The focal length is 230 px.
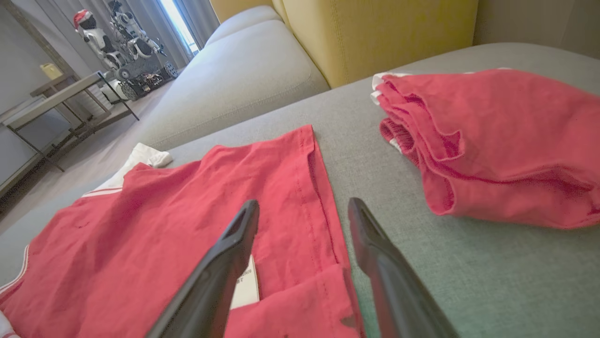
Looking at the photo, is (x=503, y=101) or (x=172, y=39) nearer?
(x=503, y=101)

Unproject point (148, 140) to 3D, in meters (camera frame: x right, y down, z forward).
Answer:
(-0.391, -0.122, 0.590)

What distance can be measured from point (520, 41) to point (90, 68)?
14.774ft

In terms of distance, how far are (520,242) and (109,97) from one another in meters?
4.044

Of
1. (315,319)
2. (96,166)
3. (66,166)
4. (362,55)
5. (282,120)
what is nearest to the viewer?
(315,319)

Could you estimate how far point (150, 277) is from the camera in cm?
19.3

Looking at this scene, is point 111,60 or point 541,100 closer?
point 541,100

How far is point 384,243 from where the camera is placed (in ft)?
0.261

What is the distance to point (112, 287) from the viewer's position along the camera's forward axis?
0.669 ft

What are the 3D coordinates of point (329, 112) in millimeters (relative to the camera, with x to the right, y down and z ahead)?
(39, -100, 307)

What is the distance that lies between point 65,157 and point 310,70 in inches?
103.53

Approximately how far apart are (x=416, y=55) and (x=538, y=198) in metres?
0.455

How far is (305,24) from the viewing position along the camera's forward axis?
2.067 feet

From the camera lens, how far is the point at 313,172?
223 millimetres

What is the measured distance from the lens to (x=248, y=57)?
2.507ft

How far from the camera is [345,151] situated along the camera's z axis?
0.770 ft

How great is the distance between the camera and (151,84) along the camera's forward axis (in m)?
2.817

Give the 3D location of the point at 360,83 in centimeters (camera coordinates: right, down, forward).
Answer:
(9.3, -16.2, 35.9)

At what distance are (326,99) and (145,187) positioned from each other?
0.268 meters

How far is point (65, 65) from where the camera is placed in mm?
2445

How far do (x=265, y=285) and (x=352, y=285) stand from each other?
0.058 meters

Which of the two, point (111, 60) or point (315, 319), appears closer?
point (315, 319)

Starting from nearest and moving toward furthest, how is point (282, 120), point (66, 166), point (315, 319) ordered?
1. point (315, 319)
2. point (282, 120)
3. point (66, 166)
